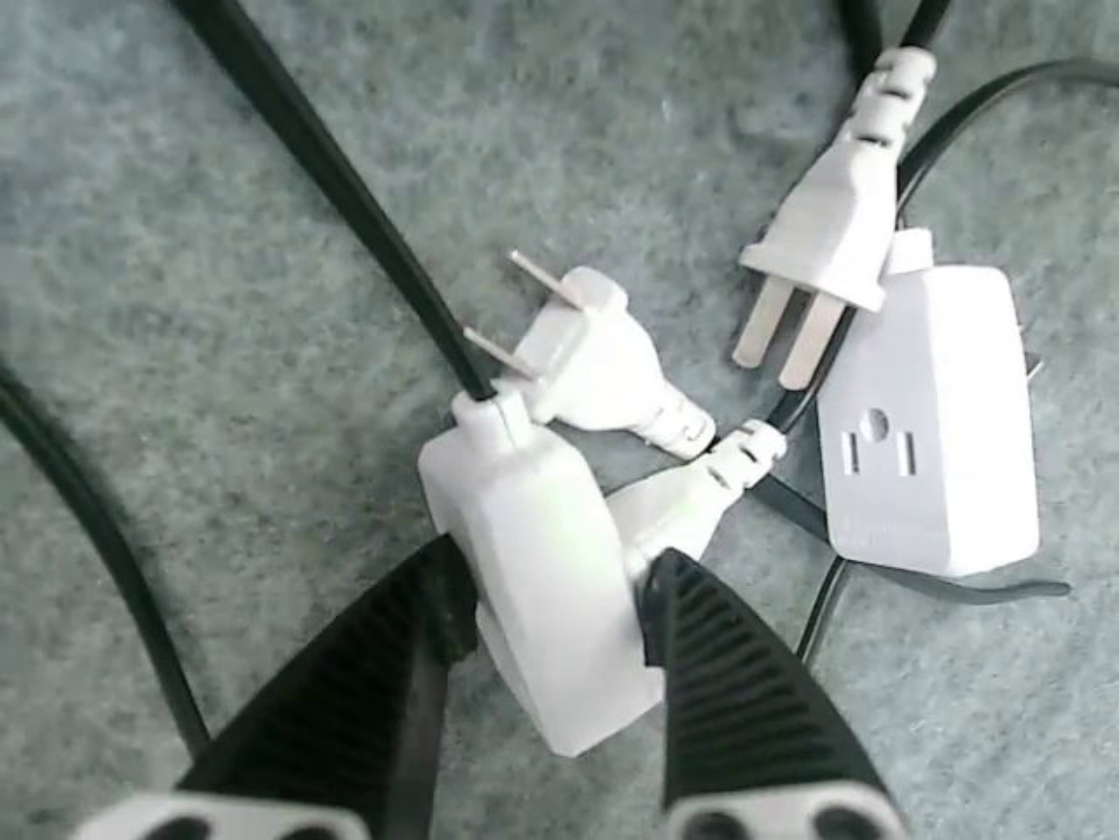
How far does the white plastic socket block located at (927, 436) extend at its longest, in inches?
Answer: 2.6
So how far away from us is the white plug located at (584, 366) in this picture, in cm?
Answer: 13.4
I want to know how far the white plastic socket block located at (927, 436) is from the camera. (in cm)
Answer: 14.9
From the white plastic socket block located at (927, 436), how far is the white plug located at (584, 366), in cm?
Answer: 6.8
